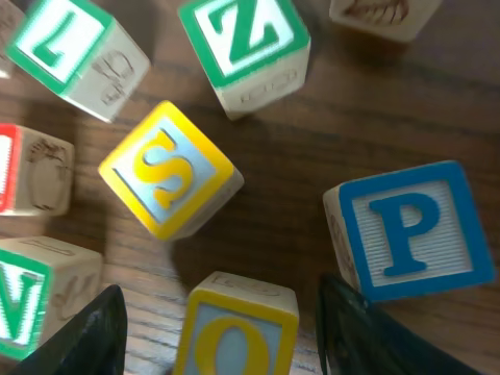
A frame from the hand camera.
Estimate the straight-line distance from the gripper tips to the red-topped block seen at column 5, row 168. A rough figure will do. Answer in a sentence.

Measured at the fingertips, my distance to the red-topped block seen at column 5, row 168 is 8 cm.

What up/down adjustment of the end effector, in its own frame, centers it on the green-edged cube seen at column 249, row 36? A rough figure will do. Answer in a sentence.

For the arm to point straight at the green-edged cube seen at column 249, row 36, its up/down shift in the gripper's frame is 7 cm up.

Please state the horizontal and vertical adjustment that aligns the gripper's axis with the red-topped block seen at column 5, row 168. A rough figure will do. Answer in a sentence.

In the gripper frame, pointing the fingers straight at the red-topped block seen at column 5, row 168 calls for a shift of 7 cm left and 3 cm up.

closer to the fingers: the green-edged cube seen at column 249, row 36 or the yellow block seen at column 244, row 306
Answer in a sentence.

In the comparison of the green-edged cube seen at column 249, row 36 and the yellow block seen at column 244, row 306, the gripper's nearest is the yellow block.

